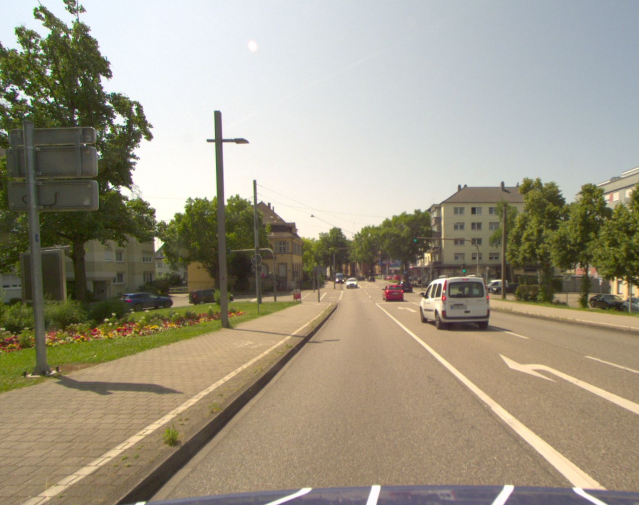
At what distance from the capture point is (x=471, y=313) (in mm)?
11482

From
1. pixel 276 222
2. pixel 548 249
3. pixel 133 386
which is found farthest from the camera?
pixel 276 222

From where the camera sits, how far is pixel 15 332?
44.8 ft

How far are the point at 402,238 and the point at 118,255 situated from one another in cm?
4304

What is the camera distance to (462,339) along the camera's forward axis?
1100cm

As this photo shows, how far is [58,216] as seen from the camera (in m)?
7.22

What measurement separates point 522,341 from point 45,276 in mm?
17181

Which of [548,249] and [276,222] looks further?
[276,222]

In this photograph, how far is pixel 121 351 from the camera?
1009cm

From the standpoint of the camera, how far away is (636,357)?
302 inches

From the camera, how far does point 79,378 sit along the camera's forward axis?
24.5ft

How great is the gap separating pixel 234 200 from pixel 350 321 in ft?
136

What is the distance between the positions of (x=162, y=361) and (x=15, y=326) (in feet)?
26.3

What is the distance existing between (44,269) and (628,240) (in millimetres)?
26360

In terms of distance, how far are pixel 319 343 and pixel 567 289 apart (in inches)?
2324

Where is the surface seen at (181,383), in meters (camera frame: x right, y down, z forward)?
(-2.23, 2.19, 6.78)

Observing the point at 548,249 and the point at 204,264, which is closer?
the point at 548,249

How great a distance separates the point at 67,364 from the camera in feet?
28.3

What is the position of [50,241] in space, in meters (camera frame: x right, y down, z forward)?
(-13.23, -0.40, 22.20)

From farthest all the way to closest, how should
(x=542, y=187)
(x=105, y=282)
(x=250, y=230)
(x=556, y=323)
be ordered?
(x=250, y=230) → (x=105, y=282) → (x=542, y=187) → (x=556, y=323)

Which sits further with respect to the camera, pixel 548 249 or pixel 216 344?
pixel 548 249

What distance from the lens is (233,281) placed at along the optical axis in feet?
218

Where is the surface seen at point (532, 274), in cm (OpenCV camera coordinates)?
(3880, 387, 6612)
